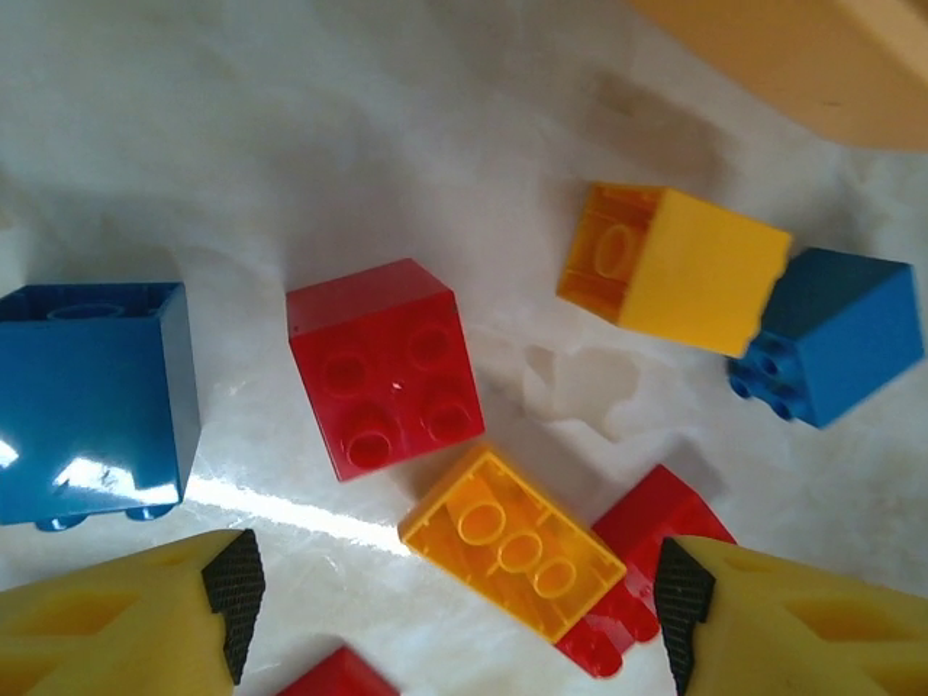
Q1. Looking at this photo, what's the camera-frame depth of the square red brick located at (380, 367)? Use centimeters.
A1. 10.6 cm.

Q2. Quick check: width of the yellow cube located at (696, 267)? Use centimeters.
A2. 3.1 cm.

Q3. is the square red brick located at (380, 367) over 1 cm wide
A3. Yes.

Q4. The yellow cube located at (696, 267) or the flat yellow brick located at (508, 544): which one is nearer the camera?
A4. The yellow cube.

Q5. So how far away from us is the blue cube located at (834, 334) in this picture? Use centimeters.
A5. 14.7 cm.

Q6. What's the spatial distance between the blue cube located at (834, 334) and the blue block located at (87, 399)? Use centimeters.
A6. 17.1 cm.

